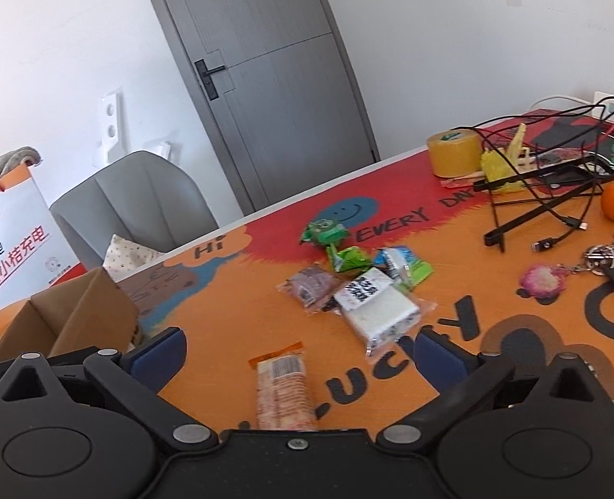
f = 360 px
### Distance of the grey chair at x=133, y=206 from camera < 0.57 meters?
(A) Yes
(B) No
B

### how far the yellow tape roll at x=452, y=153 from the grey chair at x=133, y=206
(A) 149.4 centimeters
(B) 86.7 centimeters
B

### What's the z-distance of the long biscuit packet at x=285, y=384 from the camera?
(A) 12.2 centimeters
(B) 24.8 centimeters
B

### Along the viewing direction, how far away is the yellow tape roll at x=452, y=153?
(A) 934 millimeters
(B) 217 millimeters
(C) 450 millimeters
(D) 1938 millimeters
C

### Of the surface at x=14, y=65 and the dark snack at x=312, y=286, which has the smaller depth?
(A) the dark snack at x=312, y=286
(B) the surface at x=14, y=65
A

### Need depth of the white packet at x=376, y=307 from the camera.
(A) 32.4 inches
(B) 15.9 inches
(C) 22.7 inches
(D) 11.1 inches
D

